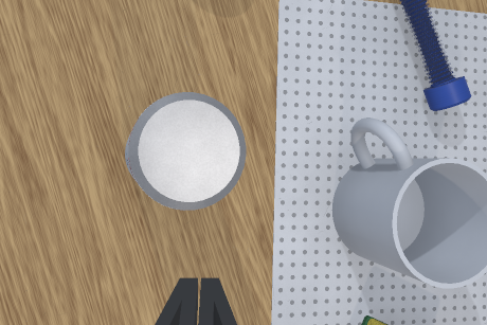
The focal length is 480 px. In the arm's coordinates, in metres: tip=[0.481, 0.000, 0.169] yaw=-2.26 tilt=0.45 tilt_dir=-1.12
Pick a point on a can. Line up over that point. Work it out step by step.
Can: at (186, 150)
Going straight down, the gripper lands at: (145, 203)
Gap right in the picture ≈ 0.010 m
Gap up in the picture ≈ 0.035 m
Picture right, in the arm's axes = (cos(yaw), sin(yaw)) = (cos(-2.26), sin(-2.26)) = (-0.636, -0.772)
Picture up, in the arm's axes = (-sin(yaw), cos(yaw)) = (0.772, -0.636)
Move = gap right · picture right + gap up · picture up = 0.010 · (-0.636, -0.772) + 0.035 · (0.772, -0.636) = (0.021, -0.030) m
Goal = tip + move = (0.481, 0.000) + (0.021, -0.030) = (0.502, -0.030) m
Distance to move = √(0.021² + (-0.030)²) = 0.037 m
Lined up to begin with (within 0.02 m)? 0.037 ≥ 0.02, so no
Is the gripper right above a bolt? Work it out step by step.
Bolt: at (414, 8)
Going straight down, the gripper lands at: (145, 203)
Gap right in the picture ≈ 0.199 m
Gap up in the picture ≈ 0.148 m
Picture right, in the arm's axes = (cos(yaw), sin(yaw)) = (cos(-2.26), sin(-2.26)) = (-0.636, -0.772)
Picture up, in the arm's axes = (-sin(yaw), cos(yaw)) = (0.772, -0.636)
Move = gap right · picture right + gap up · picture up = 0.199 · (-0.636, -0.772) + 0.148 · (0.772, -0.636) = (-0.012, -0.248) m
Goal = tip + move = (0.481, 0.000) + (-0.012, -0.248) = (0.469, -0.248) m
Distance to move = √((-0.012)² + (-0.248)²) = 0.248 m
Lined up (within 0.02 m)? 0.248 ≥ 0.02, so no
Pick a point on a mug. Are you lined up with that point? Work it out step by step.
Mug: at (430, 215)
Going straight down, the gripper lands at: (145, 203)
Gap right in the picture ≈ 0.218 m
Gap up in the picture ≈ -0.010 m
Picture right, in the arm's axes = (cos(yaw), sin(yaw)) = (cos(-2.26), sin(-2.26)) = (-0.636, -0.772)
Picture up, in the arm's axes = (-sin(yaw), cos(yaw)) = (0.772, -0.636)
Move = gap right · picture right + gap up · picture up = 0.218 · (-0.636, -0.772) + (-0.010) · (0.772, -0.636) = (-0.146, -0.162) m
Goal = tip + move = (0.481, 0.000) + (-0.146, -0.162) = (0.335, -0.162) m
Distance to move = √((-0.146)² + (-0.162)²) = 0.218 m
Lined up (within 0.02 m)? 0.218 ≥ 0.02, so no
